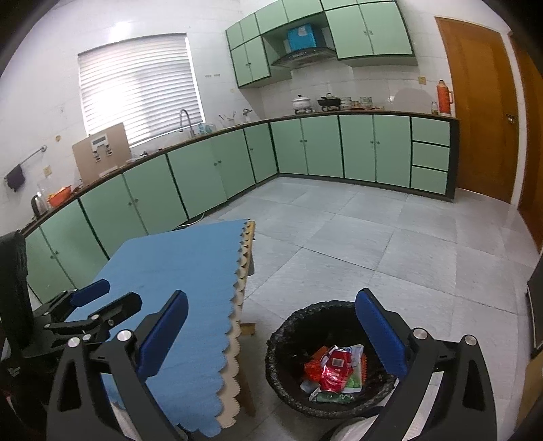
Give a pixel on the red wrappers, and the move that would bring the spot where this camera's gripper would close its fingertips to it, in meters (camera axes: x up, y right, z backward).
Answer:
(334, 370), offset (-0.379, 0.187, -0.372)

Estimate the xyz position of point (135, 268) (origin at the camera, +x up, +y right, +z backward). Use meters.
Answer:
(-0.113, -0.414, -0.528)

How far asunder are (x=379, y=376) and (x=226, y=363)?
1.487 ft

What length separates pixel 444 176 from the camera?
4.361 feet

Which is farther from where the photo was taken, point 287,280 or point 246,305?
point 287,280

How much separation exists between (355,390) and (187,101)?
2858mm

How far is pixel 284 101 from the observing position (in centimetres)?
258.8

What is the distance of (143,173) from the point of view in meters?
1.46

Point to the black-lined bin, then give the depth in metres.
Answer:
(288,380), 0.436 metres

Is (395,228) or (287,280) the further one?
(395,228)

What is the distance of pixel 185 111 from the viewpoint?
6.187 feet

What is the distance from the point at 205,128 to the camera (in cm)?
226.5

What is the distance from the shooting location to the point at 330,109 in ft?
6.60

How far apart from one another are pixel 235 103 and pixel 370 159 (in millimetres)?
1957

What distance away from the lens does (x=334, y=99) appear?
1.85 meters

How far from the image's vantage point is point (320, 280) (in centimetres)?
104.9

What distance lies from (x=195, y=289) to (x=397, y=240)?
123.3cm

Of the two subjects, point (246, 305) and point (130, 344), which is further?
point (246, 305)

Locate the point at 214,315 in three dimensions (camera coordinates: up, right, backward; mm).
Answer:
(-152, -102, -343)
